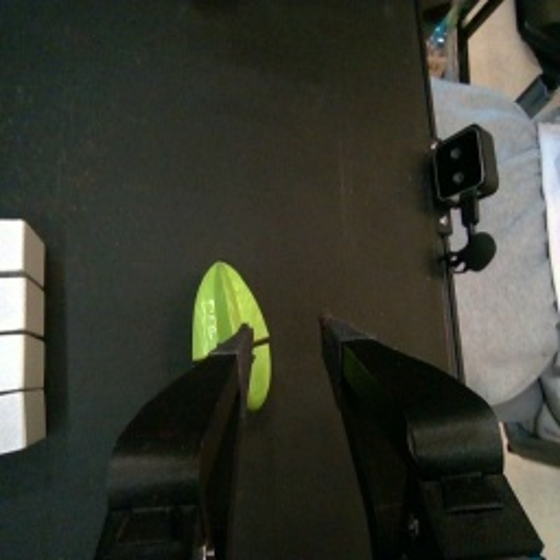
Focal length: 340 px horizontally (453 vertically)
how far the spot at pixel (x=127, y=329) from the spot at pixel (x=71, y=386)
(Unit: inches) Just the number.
1.7
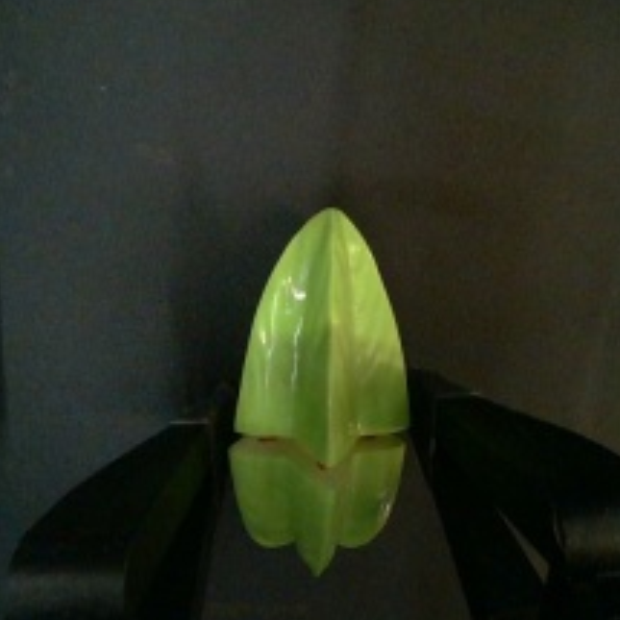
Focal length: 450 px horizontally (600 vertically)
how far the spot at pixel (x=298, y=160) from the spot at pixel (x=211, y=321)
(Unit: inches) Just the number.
1.9
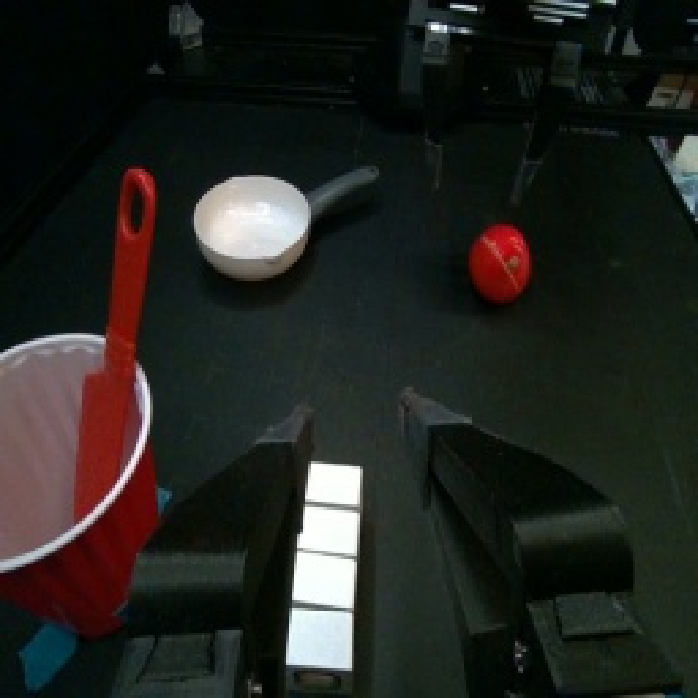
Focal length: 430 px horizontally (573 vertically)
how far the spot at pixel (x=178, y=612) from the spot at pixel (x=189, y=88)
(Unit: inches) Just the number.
31.0
